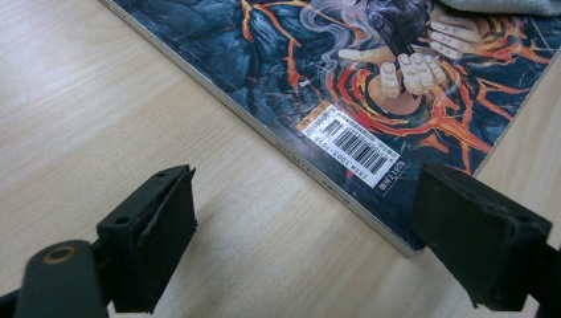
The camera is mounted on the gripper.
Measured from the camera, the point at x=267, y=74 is 13.4 centimeters away.
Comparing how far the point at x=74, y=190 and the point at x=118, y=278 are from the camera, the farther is the point at x=74, y=190.
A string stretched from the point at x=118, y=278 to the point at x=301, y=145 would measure 7.8 centimeters.
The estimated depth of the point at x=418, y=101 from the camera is 13.0 centimeters.
